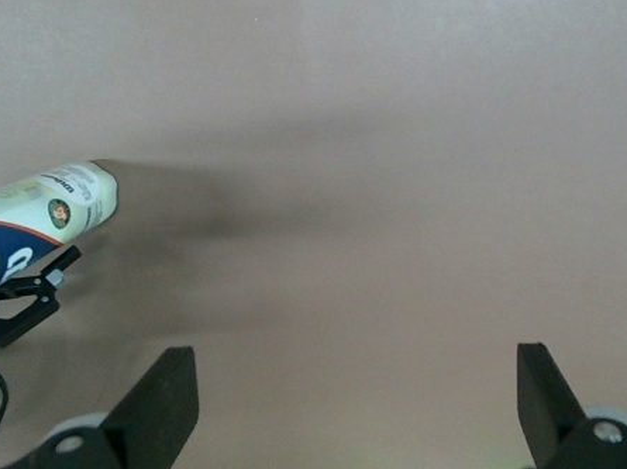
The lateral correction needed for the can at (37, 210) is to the left.
